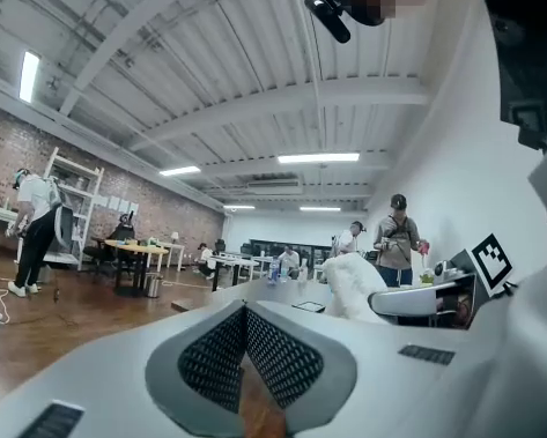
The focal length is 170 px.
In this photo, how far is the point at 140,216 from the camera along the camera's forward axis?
3713 millimetres

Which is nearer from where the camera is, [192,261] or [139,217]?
[139,217]

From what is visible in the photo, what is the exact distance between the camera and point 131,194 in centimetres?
342.6

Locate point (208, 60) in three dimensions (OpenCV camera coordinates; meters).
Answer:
(-0.688, -1.860, 1.491)

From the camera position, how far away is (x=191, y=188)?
490.9cm

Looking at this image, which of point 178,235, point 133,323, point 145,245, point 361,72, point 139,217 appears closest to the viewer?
point 133,323

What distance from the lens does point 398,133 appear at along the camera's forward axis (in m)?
2.512

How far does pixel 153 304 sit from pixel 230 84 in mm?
3183

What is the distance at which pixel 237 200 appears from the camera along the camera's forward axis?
18.160 ft

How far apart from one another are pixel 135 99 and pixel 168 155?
1827 mm

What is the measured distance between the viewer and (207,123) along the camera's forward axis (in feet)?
7.385

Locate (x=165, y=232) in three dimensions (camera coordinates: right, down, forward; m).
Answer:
(-3.156, 0.444, 4.548)

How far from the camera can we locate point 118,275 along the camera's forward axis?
80.03 inches

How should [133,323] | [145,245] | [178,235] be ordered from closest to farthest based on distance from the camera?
[133,323]
[145,245]
[178,235]

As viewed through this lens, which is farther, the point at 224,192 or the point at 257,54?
the point at 224,192

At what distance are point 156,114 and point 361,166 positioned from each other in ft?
12.962

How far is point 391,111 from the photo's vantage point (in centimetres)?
209.4

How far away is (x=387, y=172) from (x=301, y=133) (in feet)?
7.310

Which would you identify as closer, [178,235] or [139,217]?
[139,217]

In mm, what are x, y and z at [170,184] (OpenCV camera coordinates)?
(-3024, -1025, 4531)

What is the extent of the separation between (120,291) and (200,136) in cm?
314.4

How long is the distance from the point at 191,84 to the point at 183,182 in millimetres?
3548

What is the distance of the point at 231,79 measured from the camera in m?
1.798
